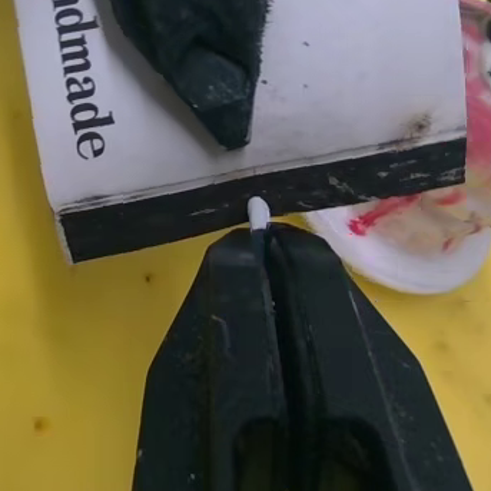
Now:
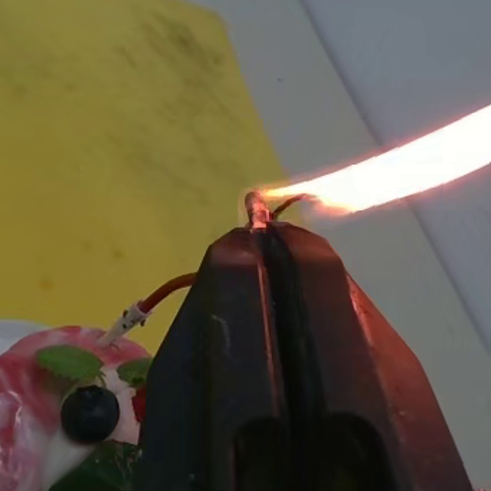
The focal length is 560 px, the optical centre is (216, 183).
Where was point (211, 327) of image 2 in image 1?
on the gripper
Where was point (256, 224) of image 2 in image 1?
on the gripper
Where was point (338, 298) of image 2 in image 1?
on the gripper
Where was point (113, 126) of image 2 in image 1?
out of view
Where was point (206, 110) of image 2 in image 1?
out of view
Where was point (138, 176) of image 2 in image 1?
out of view
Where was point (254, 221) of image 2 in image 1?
on the gripper
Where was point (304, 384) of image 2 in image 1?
on the gripper
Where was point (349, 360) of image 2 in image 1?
on the gripper
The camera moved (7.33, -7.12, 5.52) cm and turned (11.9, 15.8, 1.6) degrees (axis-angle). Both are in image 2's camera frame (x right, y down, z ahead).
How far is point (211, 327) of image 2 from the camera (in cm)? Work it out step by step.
In image 1: it moves with the camera, so can't triangulate
Depth: about 6.7 cm
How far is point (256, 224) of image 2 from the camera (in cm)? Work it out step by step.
In image 1: it moves with the camera, so can't triangulate
Depth: about 10.1 cm
